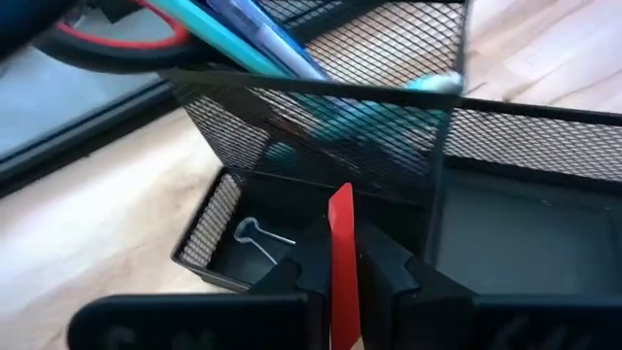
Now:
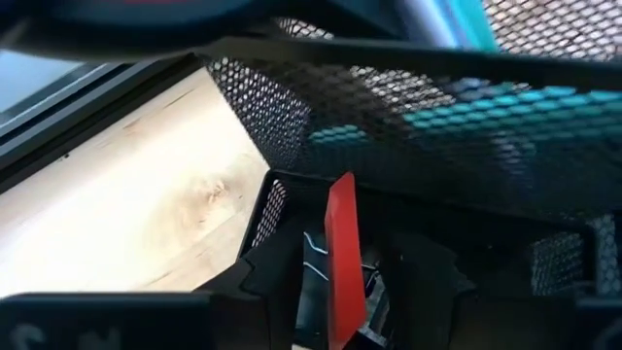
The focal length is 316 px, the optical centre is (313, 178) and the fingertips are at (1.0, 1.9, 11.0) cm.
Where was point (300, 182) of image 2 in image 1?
[244, 175]
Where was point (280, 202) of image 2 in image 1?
[230, 190]
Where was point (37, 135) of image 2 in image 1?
[66, 140]
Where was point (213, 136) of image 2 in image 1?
[196, 147]
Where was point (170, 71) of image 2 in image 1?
[169, 101]
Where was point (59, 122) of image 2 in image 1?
[83, 132]
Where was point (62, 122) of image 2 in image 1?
[86, 132]
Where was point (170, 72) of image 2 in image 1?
[169, 102]
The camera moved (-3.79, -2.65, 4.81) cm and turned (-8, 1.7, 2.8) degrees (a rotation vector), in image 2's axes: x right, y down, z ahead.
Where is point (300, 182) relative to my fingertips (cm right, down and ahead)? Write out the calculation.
Match in image 1: (244, 175)
Lens distortion: small
Without the rotation = (244, 175) rotated by (8, -1.7, -2.8) degrees = (232, 134)
Shift in x = 232 - 300 = -68 px
Pixels from centre = 232 - 313 = -81 px
Depth = (focal length × move right - pixels from centre × move ahead) / shift = (316 × (-3.79) - (-81) × 4.81) / (-68) = (-1197.64 - (-389.61)) / (-68) = -808.03 / (-68) = 11.9 cm
Right of the camera = (x - centre x) × depth / focal length = (300 - 313) × 11.9 / 316 = -0.5 cm
Down from the camera = (y - centre y) × depth / focal length = (182 - 178) × 11.9 / 316 = 0.2 cm
From the fingertips = (right, down, depth) - fingertips = (-0.5, 0.2, 11.9) - (1.0, 1.9, 11.0) = (-1.5, -1.7, 0.9) cm
Between the fingers? maybe
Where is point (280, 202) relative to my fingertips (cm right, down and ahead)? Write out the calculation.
Match in image 1: (230, 190)
Lens distortion: small
Without the rotation = (230, 190) rotated by (8, -1.7, -2.8) degrees = (219, 150)
Shift in x = 219 - 280 = -61 px
Pixels from centre = 219 - 313 = -94 px
Depth = (focal length × move right - pixels from centre × move ahead) / shift = (316 × (-3.79) - (-94) × 4.81) / (-61) = (-1197.64 - (-452.14)) / (-61) = -745.5 / (-61) = 12.2 cm
Right of the camera = (x - centre x) × depth / focal length = (280 - 313) × 12.2 / 316 = -1.3 cm
Down from the camera = (y - centre y) × depth / focal length = (202 - 178) × 12.2 / 316 = 0.9 cm
From the fingertips = (right, down, depth) - fingertips = (-1.3, 0.9, 12.2) - (1.0, 1.9, 11.0) = (-2.3, -1.0, 1.2) cm
Between the fingers? no
